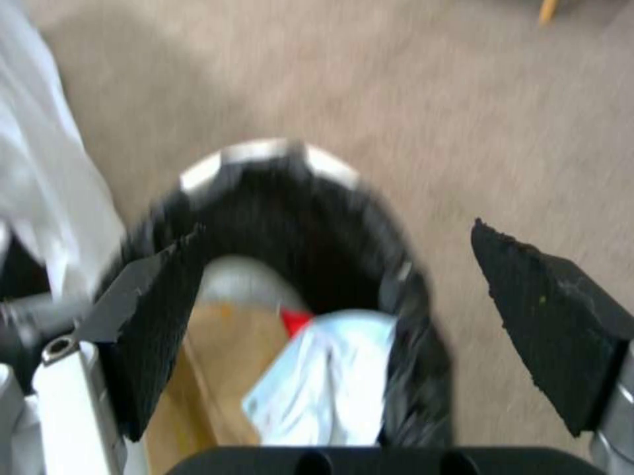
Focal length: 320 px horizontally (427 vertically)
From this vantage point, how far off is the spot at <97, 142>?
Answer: 97.5cm.
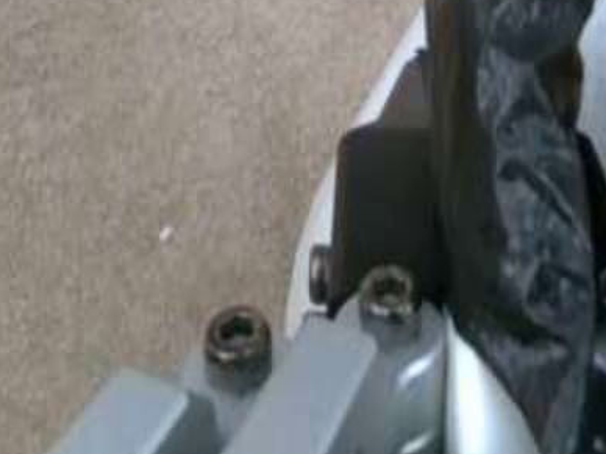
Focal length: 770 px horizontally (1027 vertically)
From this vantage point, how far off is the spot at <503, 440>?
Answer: 8.3cm.
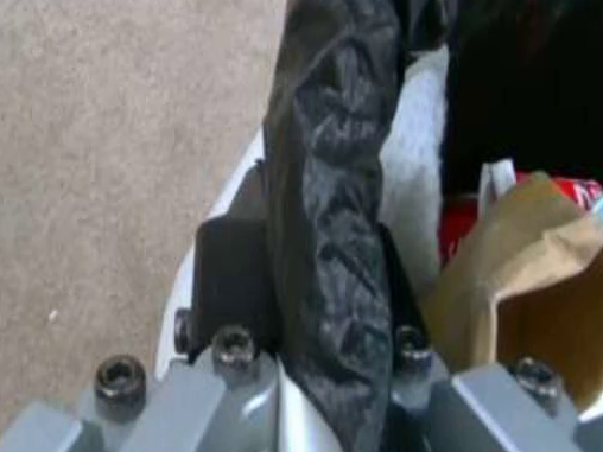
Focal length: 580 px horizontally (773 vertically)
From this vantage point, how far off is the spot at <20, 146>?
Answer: 48.6cm.
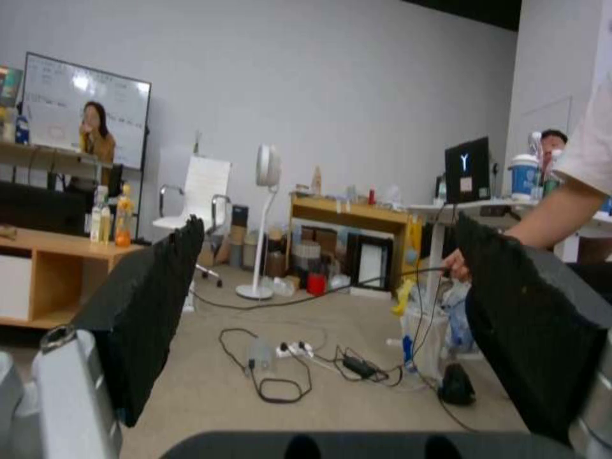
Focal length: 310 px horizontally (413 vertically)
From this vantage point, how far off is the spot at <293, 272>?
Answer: 340.4cm.
